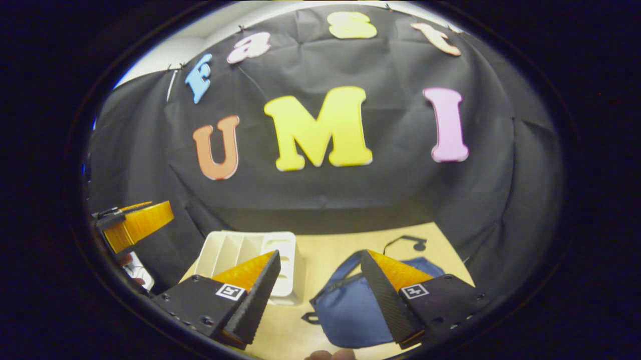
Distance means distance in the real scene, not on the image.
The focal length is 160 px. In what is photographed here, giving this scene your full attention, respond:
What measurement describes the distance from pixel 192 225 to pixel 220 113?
2.218 ft

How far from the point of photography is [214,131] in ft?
1.903

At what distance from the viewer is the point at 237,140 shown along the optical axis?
586 mm

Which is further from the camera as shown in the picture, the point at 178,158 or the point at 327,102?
the point at 178,158

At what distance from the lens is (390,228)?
2.166 ft

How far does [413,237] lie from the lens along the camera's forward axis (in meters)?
0.610

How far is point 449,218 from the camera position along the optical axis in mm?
580

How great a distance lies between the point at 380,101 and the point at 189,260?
1269 mm

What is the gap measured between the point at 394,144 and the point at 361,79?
0.905 feet

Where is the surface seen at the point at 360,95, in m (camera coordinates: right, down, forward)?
(0.142, -0.364, 0.428)

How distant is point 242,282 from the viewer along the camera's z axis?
0.085 m

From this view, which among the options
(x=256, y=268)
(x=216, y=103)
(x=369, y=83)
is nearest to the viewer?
(x=256, y=268)

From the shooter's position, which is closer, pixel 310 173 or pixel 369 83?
pixel 369 83

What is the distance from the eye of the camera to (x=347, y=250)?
631 millimetres

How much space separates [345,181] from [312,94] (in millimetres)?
366

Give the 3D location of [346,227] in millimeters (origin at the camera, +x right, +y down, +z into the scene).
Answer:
(129, 151, 675)

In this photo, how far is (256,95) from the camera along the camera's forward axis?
1.585 ft

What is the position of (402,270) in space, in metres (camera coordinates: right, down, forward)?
(0.063, 0.062, 0.097)

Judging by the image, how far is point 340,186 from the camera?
586 mm

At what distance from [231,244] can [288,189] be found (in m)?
0.324

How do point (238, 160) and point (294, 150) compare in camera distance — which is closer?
point (294, 150)

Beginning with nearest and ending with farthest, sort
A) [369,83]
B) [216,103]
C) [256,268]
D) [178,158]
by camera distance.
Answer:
[256,268] < [369,83] < [216,103] < [178,158]

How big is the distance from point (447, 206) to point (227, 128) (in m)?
1.017
